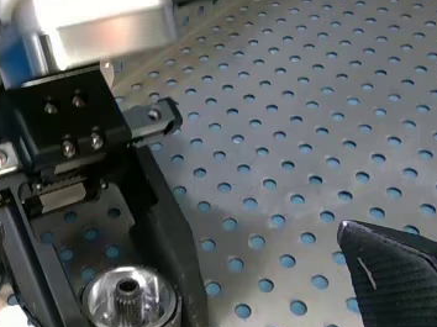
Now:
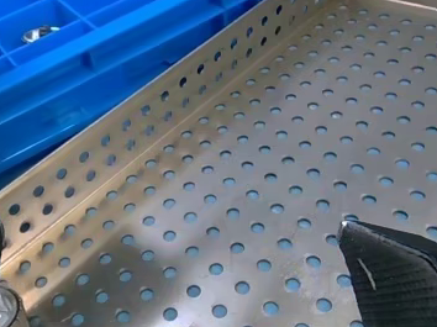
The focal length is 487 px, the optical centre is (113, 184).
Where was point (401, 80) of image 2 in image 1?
[356, 32]
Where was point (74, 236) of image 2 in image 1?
hidden
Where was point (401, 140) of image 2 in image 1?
[353, 81]
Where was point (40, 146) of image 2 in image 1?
hidden
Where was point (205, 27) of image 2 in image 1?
out of view
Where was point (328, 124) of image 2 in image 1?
[287, 65]
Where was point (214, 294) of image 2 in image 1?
hidden
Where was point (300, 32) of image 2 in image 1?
out of view
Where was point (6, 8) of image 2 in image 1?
out of view
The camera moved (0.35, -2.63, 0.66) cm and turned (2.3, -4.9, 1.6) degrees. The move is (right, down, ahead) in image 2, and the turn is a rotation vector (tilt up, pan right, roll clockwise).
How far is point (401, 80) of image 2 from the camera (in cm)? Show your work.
Same point in image 1: (356, 32)
Lens distortion: too large to triangulate
Estimated depth ~ 26.6 cm
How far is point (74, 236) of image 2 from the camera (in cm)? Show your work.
Same point in image 1: hidden, so can't triangulate
Estimated depth ~ 24.1 cm
